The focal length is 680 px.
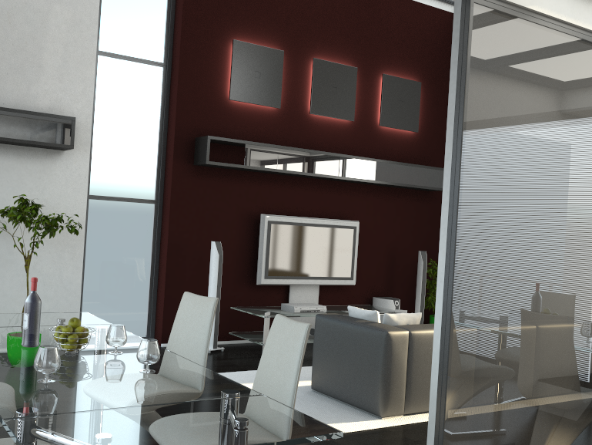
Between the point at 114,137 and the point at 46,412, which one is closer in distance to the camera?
the point at 46,412

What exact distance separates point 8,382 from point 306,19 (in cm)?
659

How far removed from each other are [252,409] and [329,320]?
3.23 metres

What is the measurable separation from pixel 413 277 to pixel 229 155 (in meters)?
3.23

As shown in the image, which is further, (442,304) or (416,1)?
(416,1)

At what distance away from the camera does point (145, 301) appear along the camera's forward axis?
7.43 m

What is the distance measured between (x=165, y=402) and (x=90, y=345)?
3.62 ft

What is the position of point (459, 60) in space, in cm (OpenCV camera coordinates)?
(86, -84, 358)

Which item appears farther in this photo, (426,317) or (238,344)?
(426,317)

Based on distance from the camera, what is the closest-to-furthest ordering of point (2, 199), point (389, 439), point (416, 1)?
point (389, 439), point (2, 199), point (416, 1)

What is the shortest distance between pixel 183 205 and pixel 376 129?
2900 millimetres

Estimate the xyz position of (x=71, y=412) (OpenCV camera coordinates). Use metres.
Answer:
(-0.73, 0.62, 2.20)

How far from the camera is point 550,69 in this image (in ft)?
10.3

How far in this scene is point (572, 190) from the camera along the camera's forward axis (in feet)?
9.86

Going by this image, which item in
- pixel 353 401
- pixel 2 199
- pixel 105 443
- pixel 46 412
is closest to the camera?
pixel 105 443

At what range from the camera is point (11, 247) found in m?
6.43

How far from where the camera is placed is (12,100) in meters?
6.40

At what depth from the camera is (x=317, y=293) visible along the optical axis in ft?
27.5

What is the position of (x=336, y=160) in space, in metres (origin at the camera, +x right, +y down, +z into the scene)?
(0.49, -0.74, 8.19)

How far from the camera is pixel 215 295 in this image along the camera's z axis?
7.22 m

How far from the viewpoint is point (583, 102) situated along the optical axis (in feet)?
9.79

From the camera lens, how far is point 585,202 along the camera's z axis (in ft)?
9.69

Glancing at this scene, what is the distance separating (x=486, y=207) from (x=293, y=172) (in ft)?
15.0
